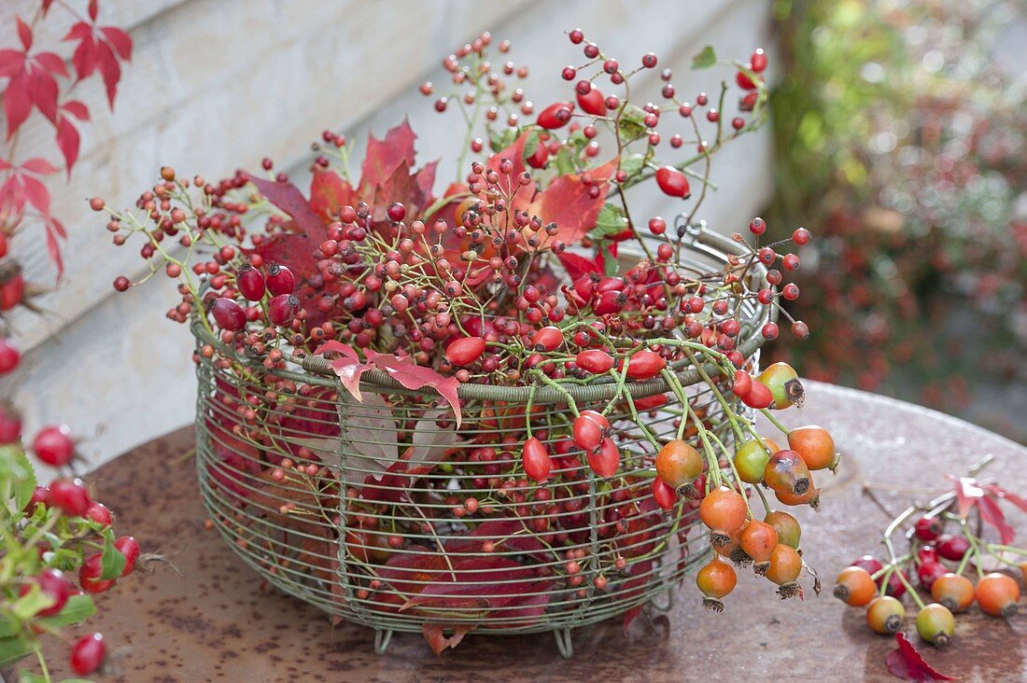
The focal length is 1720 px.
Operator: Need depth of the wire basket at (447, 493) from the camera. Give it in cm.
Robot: Approximately 85.5 centimetres.
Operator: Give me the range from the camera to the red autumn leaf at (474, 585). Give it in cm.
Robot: Approximately 84.3 centimetres.
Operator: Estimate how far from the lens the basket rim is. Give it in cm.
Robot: Approximately 79.5 centimetres.
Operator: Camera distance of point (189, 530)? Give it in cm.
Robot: Approximately 100.5 centimetres.
